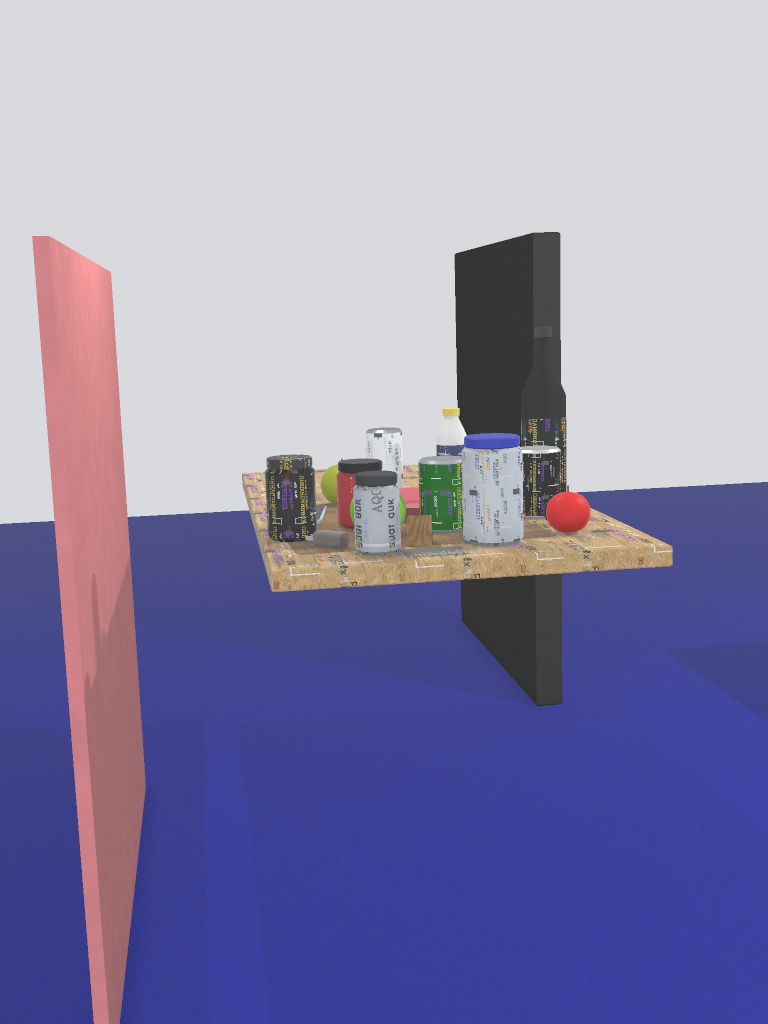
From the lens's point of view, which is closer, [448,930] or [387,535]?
[387,535]

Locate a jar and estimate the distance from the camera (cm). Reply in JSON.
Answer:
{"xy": [377, 513], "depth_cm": 158.4}

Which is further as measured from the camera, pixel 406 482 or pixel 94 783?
pixel 406 482

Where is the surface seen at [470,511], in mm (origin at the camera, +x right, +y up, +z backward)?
(123, 1, -1643)

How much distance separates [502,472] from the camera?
5.309ft

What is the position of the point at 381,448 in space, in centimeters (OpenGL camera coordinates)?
(-0.5, 11.5, -210.4)

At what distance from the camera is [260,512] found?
6.540 feet

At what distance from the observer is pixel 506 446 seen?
5.309 feet

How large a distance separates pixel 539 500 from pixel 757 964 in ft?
2.657

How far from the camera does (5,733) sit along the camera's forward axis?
9.764 feet

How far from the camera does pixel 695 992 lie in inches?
69.30

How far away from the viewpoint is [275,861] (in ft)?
7.308

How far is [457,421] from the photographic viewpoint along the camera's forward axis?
2079mm

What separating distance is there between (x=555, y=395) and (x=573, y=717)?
1.281m

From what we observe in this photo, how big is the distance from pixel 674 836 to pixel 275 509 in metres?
1.130

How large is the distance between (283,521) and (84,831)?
0.509 metres

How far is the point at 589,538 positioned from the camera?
1.679 metres

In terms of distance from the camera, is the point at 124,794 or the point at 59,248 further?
the point at 124,794
